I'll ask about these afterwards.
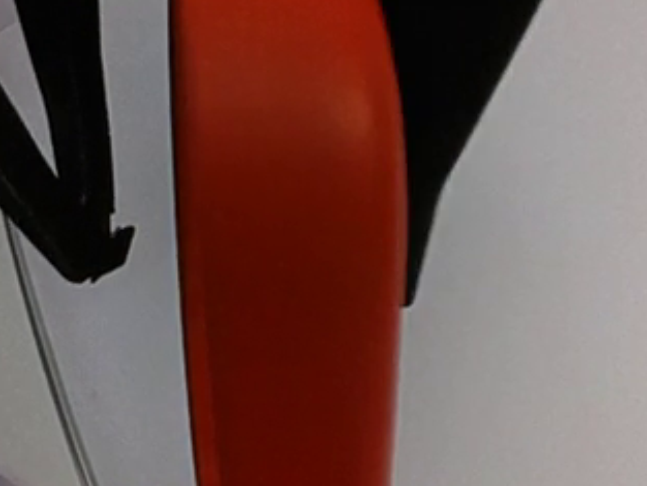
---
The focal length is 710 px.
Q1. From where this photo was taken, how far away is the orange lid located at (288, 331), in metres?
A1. 0.049 meters

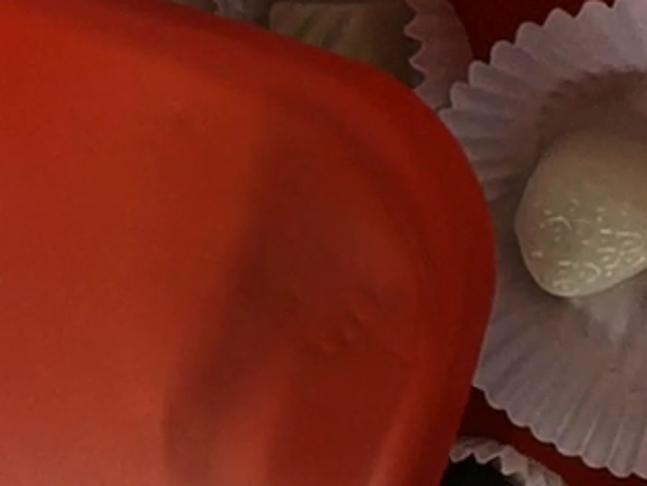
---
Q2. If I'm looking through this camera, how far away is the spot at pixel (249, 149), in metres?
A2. 0.078 meters

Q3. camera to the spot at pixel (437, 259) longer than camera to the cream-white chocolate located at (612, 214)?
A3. no

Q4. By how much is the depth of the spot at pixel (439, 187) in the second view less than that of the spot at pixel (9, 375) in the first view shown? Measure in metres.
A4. 0.431 meters

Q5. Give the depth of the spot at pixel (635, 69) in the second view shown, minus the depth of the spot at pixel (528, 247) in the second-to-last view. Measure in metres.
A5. -0.395 meters

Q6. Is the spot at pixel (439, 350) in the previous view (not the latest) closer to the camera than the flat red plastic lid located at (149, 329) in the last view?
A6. no

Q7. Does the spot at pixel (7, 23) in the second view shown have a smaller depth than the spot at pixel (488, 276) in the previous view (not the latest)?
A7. yes

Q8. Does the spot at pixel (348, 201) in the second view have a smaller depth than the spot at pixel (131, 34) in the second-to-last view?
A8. yes

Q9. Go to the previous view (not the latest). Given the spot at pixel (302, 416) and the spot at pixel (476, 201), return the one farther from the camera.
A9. the spot at pixel (476, 201)

